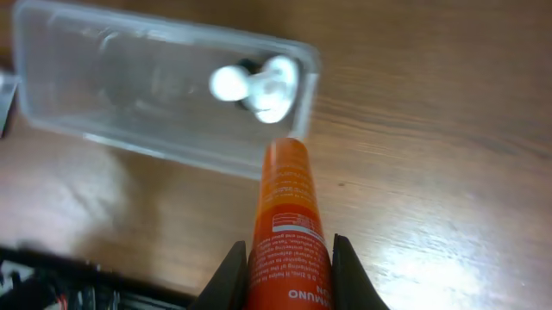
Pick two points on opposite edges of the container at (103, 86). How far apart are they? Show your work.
True size ≈ 18.7 cm
Edges: (144, 153), (170, 21)
Apparent size = √((170 - 144)² + (153 - 21)²) = 135 px
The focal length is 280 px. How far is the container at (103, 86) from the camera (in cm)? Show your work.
Distance from the camera = focal length × true size / apparent size = 280 × 18.7 / 135 = 38.8 cm
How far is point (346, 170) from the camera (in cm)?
36.2
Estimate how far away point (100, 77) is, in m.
0.396
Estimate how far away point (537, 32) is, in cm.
28.9
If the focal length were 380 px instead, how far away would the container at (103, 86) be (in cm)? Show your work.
Distance from the camera = focal length × true size / apparent size = 380 × 18.7 / 135 = 52.6 cm
